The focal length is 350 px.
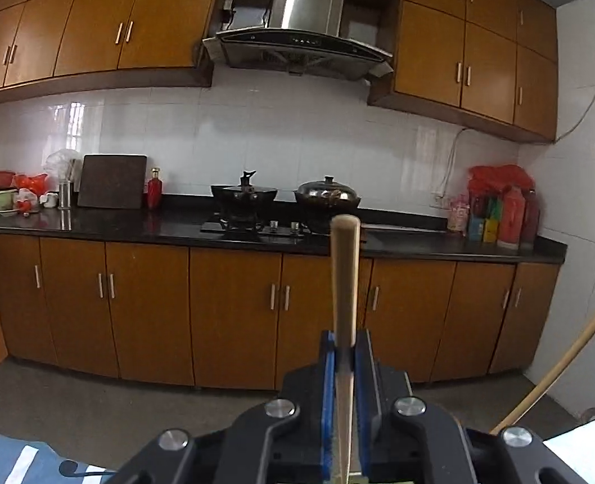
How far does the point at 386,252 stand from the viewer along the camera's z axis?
1371mm

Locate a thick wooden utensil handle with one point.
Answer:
(346, 283)

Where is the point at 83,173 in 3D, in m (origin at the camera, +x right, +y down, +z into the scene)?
(-1.200, -0.386, 1.629)

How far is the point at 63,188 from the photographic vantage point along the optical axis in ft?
5.26

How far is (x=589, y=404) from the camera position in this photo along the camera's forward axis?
1139 mm

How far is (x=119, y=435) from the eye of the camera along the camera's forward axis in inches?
43.19

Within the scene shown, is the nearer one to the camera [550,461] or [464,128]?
[550,461]

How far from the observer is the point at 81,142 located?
5.453 feet

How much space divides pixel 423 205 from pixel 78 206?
78.07 inches

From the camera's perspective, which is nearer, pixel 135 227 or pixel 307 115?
pixel 135 227

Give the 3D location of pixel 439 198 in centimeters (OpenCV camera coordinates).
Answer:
(84.0, -26.8, 193.0)

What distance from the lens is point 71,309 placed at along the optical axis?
1.28 m

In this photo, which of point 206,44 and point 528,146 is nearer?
point 206,44

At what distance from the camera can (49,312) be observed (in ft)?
4.18

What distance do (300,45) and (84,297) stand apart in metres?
1.40

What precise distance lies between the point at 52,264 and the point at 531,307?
2.36m

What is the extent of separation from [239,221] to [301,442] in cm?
149.0

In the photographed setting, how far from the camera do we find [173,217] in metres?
1.59
